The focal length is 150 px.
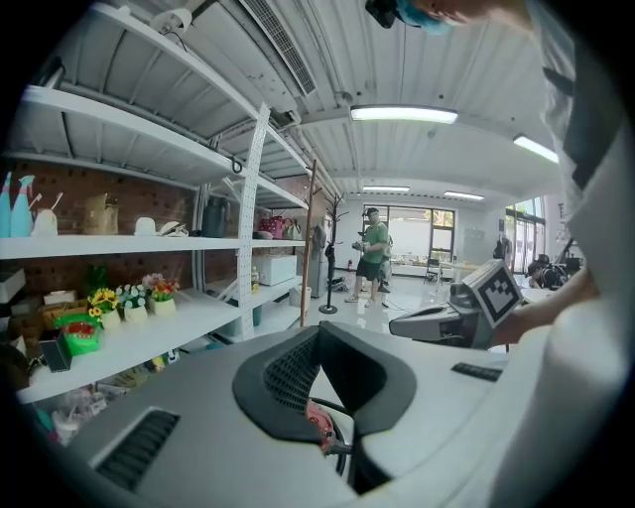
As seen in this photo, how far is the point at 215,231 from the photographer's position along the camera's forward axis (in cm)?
68.5

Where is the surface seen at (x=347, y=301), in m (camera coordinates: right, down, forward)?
(0.485, 0.839, 2.624)

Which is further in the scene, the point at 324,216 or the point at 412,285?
the point at 412,285

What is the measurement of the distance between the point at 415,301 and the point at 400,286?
1.12m

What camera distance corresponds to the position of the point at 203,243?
0.58 meters

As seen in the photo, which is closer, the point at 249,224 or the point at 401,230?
the point at 249,224

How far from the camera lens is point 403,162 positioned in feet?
8.82

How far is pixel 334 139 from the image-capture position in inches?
88.47

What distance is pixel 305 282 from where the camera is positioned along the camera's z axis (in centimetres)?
120.3

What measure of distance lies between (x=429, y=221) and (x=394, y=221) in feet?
4.48

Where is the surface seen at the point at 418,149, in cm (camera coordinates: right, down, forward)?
(179.9, -196.3, 214.2)

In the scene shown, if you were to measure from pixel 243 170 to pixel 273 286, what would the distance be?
97.4 cm

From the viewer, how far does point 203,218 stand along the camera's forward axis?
66.0 cm

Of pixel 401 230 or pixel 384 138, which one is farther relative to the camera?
pixel 401 230

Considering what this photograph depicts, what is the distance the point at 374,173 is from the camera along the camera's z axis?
10.567ft

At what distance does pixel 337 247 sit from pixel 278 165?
4.09 m

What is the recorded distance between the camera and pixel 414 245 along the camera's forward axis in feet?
16.53
